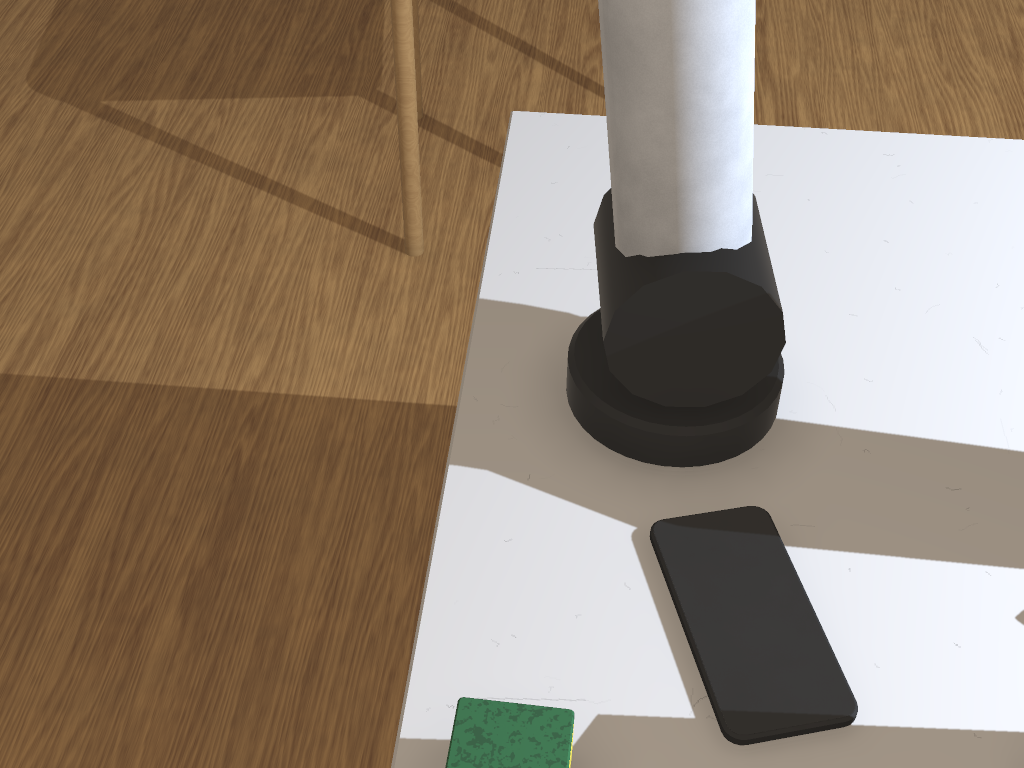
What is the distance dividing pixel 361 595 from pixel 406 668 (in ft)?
0.38

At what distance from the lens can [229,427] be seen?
175.8 centimetres

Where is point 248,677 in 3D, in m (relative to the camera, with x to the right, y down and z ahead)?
(-0.286, 0.319, 1.475)

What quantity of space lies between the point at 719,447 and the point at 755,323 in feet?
0.30

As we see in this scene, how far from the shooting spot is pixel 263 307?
6.357 ft

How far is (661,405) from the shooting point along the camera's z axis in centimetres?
82.8

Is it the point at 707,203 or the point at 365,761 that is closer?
the point at 707,203

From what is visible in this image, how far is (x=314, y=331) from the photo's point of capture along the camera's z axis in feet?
6.23

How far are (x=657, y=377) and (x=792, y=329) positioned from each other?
0.18 metres

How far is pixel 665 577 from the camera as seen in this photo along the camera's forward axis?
30.28 inches

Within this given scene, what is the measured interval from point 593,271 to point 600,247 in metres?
0.15

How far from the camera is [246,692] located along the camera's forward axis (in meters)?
1.46

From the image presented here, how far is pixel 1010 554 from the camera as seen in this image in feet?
2.59

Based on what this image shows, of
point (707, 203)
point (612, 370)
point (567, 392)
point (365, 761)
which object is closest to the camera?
point (707, 203)

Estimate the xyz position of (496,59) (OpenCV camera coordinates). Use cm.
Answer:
(-2.8, -58.8, 245.8)

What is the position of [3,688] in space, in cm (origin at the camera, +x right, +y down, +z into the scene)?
(-54.8, 32.8, 146.3)

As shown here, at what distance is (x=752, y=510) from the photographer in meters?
0.80

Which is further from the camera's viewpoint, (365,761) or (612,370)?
(365,761)

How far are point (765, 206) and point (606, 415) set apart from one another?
0.30 m

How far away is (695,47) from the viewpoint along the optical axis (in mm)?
672

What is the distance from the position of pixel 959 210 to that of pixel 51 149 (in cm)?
164.3

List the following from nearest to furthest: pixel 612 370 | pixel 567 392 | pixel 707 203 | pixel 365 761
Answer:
pixel 707 203
pixel 612 370
pixel 567 392
pixel 365 761
